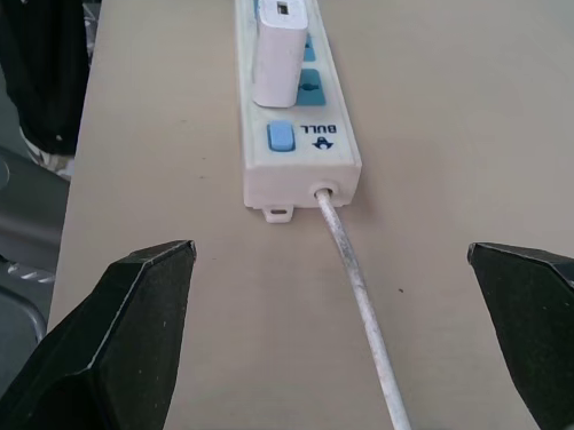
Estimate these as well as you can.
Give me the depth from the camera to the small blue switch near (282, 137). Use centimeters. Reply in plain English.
Roughly 22.3 centimeters from the viewpoint.
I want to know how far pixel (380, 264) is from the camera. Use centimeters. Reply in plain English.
Close to 22.7 centimeters.
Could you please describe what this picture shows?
A white power strip with a white plug-in charger and a blue switch lies on a pale tabletop, with its cable running towards the camera between two dark gripper fingers.
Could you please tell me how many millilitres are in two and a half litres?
2,500 millilitres
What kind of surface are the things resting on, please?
They are resting on a plain, pale beige-grey tabletop.
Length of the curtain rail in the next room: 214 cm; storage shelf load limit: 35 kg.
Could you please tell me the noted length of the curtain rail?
The curtain rail is noted as 214 cm long.
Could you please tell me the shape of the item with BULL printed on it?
Long and rectangular
